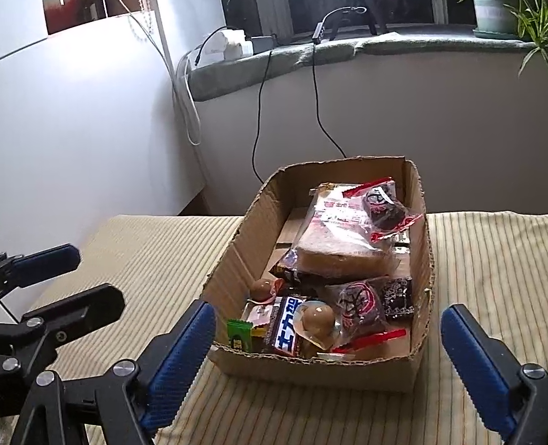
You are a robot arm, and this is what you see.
point (431,20) z distance from camera	96.5cm
potted plant (x, y)	(499,6)
yellow striped tablecloth in view	Yes
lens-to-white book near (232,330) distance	Not in the image
shallow cardboard box pixel	(318,368)
